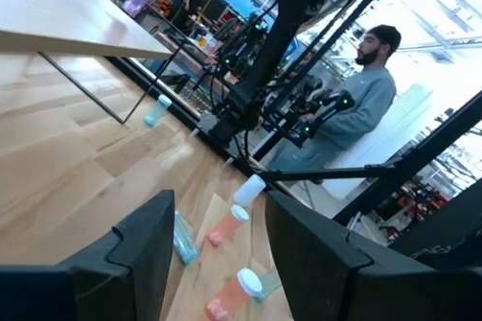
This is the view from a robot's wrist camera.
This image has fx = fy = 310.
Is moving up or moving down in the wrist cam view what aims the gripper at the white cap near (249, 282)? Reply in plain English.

Down from the camera's view.

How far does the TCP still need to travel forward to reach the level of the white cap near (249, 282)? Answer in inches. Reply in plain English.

5.7in in the pointing direction.

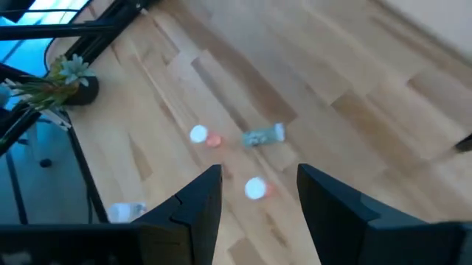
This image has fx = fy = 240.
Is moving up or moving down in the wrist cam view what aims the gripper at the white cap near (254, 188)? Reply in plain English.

Down from the camera's view.

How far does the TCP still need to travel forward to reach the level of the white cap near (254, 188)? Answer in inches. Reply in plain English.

6.8in in the pointing direction.

